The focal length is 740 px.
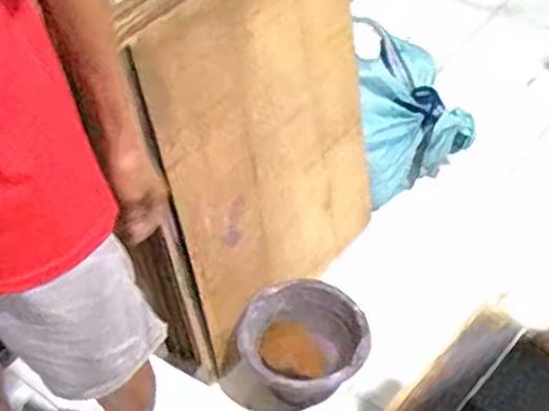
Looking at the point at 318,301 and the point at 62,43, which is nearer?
the point at 62,43

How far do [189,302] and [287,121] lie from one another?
1.368 feet

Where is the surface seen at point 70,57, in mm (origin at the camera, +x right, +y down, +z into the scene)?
(-230, -167, 827)

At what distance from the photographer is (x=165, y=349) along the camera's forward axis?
5.476 feet

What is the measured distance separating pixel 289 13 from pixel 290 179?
0.369 metres

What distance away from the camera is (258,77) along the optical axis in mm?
1371

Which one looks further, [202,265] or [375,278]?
[375,278]

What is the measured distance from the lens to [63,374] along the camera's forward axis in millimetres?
957

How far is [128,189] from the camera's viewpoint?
936mm

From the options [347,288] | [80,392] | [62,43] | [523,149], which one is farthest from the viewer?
[523,149]

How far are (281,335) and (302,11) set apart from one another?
65.4cm

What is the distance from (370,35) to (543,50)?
0.836 metres

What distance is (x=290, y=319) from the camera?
155.8cm

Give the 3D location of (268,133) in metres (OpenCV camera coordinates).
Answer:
(-0.012, -0.143, 1.479)

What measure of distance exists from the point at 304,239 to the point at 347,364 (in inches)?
12.26

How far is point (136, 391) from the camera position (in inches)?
45.97

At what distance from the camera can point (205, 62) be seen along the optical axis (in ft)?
4.078

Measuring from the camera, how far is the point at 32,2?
744 mm

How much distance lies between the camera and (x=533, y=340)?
708 mm

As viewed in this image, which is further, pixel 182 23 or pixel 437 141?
pixel 437 141

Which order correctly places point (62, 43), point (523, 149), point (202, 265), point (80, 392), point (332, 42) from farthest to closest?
point (523, 149)
point (332, 42)
point (202, 265)
point (80, 392)
point (62, 43)

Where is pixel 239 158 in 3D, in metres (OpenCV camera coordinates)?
(-0.067, -0.089, 1.407)

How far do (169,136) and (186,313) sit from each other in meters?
0.395
